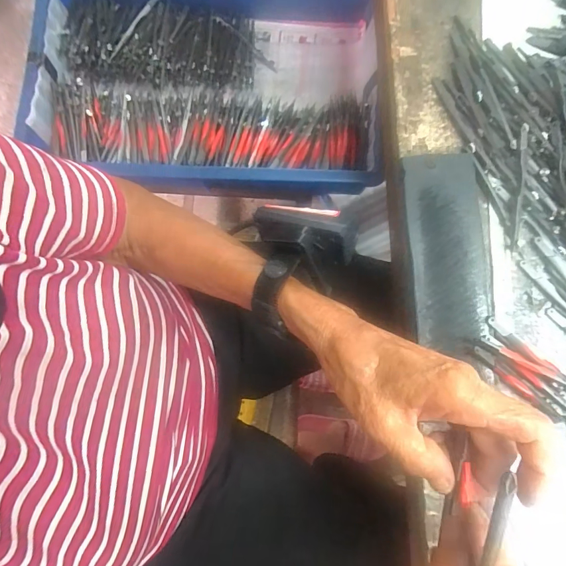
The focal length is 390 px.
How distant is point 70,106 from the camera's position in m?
0.479

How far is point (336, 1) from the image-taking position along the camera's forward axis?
0.515 m

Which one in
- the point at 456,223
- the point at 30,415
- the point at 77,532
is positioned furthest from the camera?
the point at 456,223

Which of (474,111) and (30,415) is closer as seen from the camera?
(30,415)

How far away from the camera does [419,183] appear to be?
1.052 ft

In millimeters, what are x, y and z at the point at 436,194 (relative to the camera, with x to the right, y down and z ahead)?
(127, -73, 319)

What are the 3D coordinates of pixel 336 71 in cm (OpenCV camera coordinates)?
(7.4, -28.7, 53.6)

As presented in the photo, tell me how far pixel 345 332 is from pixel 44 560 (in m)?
0.222

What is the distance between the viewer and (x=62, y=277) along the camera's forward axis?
25.2cm

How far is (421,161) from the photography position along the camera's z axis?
12.84 inches

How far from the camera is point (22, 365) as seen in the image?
0.718 ft

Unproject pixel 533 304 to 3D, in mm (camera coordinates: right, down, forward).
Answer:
(205, 19, 311)

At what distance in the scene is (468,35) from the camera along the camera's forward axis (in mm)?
348

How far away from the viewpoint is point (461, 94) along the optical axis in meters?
0.340

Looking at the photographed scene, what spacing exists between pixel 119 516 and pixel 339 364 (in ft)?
0.645

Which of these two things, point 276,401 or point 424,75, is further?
point 276,401

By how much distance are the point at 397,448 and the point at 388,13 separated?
0.378m

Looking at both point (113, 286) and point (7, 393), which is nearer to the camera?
point (7, 393)

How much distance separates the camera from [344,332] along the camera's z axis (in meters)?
0.218

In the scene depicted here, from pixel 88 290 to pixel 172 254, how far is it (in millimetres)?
62

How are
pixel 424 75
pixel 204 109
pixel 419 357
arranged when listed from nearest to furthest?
pixel 419 357, pixel 424 75, pixel 204 109

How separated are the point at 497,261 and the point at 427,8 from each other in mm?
245

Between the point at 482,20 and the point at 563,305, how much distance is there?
265 millimetres
